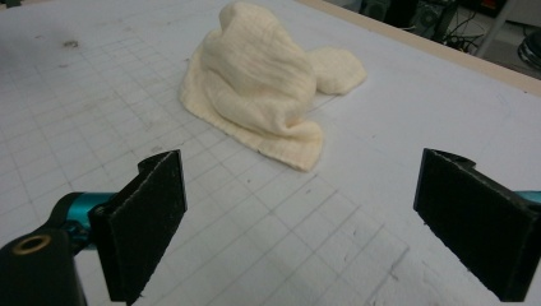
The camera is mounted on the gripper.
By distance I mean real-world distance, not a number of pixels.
The estimated distance from pixel (189, 237) to pixel (402, 79) is twenty-seven centimetres.
In this image, pixel (365, 60) is behind pixel (189, 237) by roughly sixteen centimetres.
From the lens, pixel (471, 287) is about sixteen centimetres away.
In camera coordinates, pixel (189, 103) has a depth of twenty-six centimetres.
The 3D distance between pixel (471, 287) and pixel (133, 88) comes to thirty-two centimetres.
The camera is separated from pixel (402, 79) by thirty-one centimetres.
Pixel (133, 88) lies at roughly twenty-eight centimetres from the camera.
